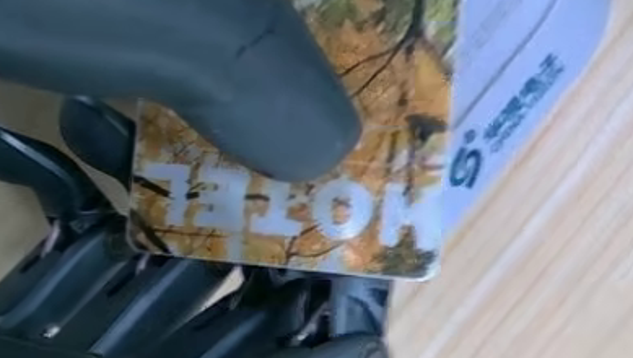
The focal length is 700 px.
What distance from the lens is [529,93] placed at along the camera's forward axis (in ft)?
0.466

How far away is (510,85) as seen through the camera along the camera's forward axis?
14.0 cm

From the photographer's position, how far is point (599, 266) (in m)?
0.188

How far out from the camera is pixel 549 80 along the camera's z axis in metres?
0.143

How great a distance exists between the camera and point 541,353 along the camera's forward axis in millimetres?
191

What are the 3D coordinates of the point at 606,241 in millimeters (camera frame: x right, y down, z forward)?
(78, 17, 186)

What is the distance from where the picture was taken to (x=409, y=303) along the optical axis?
6.96 inches

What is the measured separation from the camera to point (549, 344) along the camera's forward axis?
0.624 ft

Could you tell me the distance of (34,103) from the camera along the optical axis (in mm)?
159

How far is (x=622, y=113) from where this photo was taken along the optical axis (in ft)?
0.583
